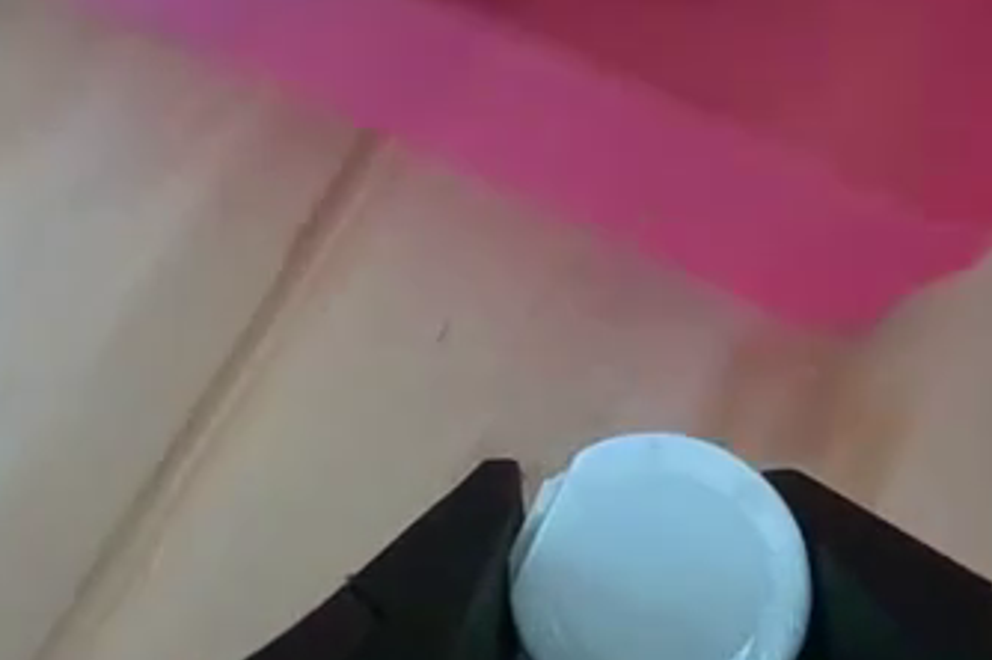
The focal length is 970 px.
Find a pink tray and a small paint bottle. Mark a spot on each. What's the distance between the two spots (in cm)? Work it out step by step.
Pink tray: at (782, 185), depth ≈ 16.6 cm
Small paint bottle: at (660, 599), depth ≈ 8.6 cm
Gap across the image ≈ 5.8 cm
Depth gap = 16.6 - 8.6 = 8.0 cm
Straight-line distance = √(gap across the image² + depth gap²) = √(5.8² + 8.0²) = 9.9 cm
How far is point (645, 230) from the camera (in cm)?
21.7
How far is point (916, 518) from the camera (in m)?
0.207
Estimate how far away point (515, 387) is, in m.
0.217
